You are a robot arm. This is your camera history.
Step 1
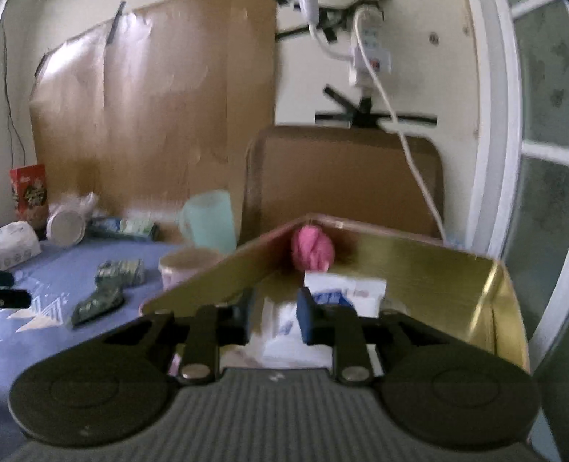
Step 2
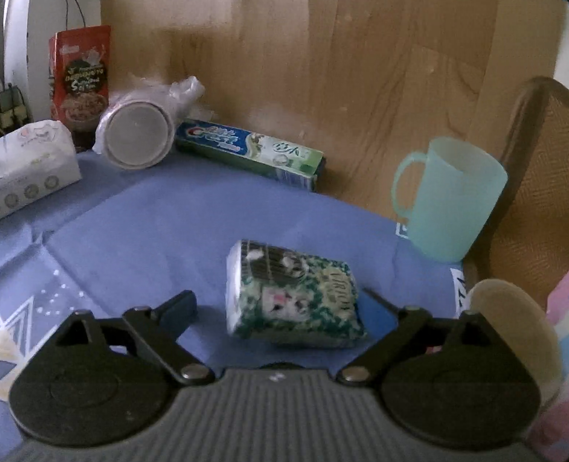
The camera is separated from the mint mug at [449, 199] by 201 mm.
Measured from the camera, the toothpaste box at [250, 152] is 298 mm away.
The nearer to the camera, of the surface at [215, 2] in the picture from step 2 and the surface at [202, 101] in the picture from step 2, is the surface at [215, 2] in the picture from step 2.
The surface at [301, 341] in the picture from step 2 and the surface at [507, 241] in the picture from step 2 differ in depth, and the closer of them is the surface at [301, 341] in the picture from step 2.
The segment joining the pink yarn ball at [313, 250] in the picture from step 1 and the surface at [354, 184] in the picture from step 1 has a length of 163 mm.
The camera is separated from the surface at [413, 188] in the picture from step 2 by 248 mm.
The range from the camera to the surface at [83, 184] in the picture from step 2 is 236 mm.
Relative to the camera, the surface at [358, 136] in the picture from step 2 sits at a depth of 304 mm.
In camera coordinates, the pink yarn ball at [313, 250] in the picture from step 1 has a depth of 355 mm.
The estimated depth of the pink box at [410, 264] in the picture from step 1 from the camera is 350 mm.
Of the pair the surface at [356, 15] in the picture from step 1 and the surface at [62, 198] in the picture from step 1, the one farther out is the surface at [62, 198] in the picture from step 1.
